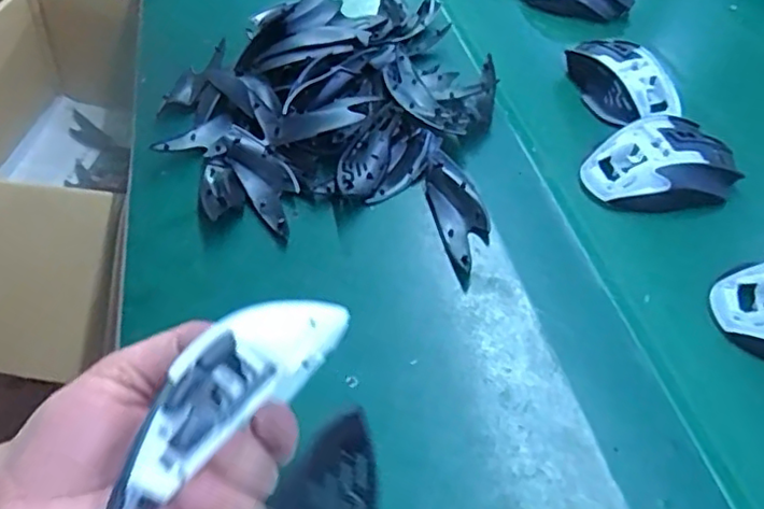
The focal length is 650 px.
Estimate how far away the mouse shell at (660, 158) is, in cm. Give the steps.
Edge pixels: (578, 175), (733, 155)
True size ≈ 11.5 cm
Size in pixels = sqrt((733 - 578)^2 + (175 - 155)^2) = 156 px
Depth = focal length * true size / size in pixels = 650 * 11.5 / 156 = 47.9 cm
